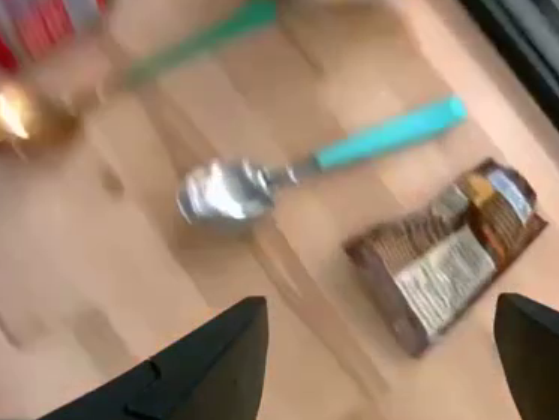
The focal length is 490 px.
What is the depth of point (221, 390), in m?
0.076
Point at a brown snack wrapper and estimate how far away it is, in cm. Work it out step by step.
Position in the image: (429, 257)
Edge pixels: (375, 302), (536, 209)
Span in the image = √((536 − 375)² + (302 − 209)²) = 186 px
Physical span ≈ 11.4 cm
Depth = focal length × physical span / span in the image = 490 × 11.4 / 186 = 30.0 cm
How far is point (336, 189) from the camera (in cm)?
30.2
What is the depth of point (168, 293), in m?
0.263
